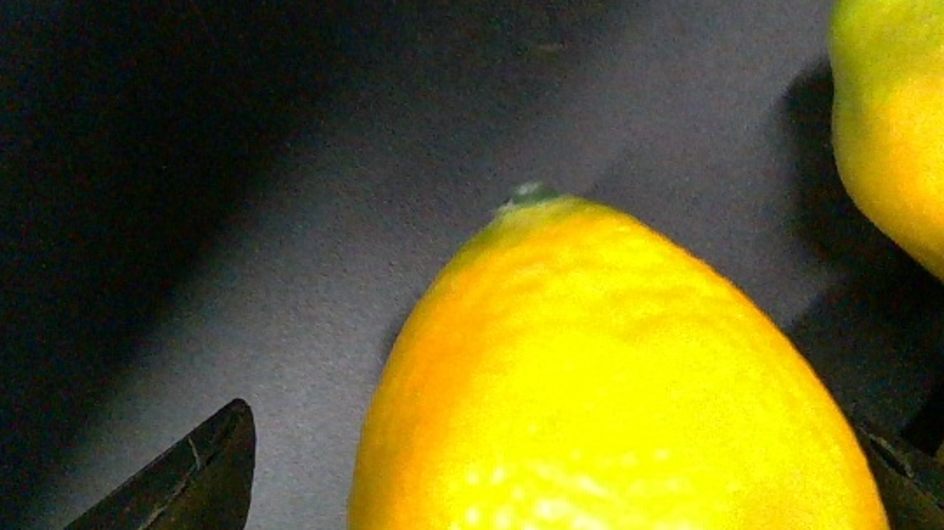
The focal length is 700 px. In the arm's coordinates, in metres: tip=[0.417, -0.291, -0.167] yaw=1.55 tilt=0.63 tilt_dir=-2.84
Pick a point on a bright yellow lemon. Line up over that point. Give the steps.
Bright yellow lemon: at (605, 439)
Where the gripper would land: (537, 430)
Gap right in the picture ≈ 0.012 m
Gap up in the picture ≈ 0.005 m
Picture right, in the arm's axes = (cos(yaw), sin(yaw)) = (cos(1.55), sin(1.55)) = (0.021, 1.000)
Picture up, in the arm's axes = (-sin(yaw), cos(yaw)) = (-1.000, 0.021)
Move = gap right × picture right + gap up × picture up = 0.012 × (0.021, 1.000) + 0.005 × (-1.000, 0.021) = (-0.005, 0.012) m
New position = tip + move = (0.417, -0.291) + (-0.005, 0.012) = (0.412, -0.279) m
Distance to move = √((-0.005)² + 0.012²) = 0.013 m
Lined up to begin with (within 0.02 m)? 0.013 < 0.02, so yes
